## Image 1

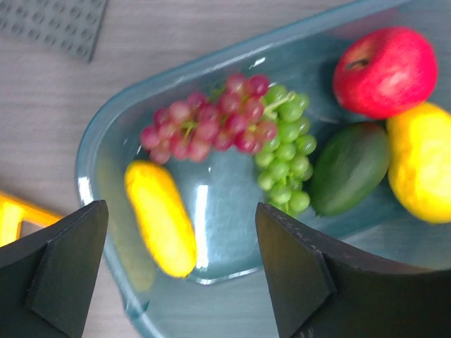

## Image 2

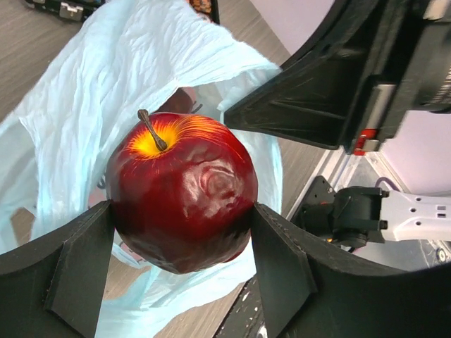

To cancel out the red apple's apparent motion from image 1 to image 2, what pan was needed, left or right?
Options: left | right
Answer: left
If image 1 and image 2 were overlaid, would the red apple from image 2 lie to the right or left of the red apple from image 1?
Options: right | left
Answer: left
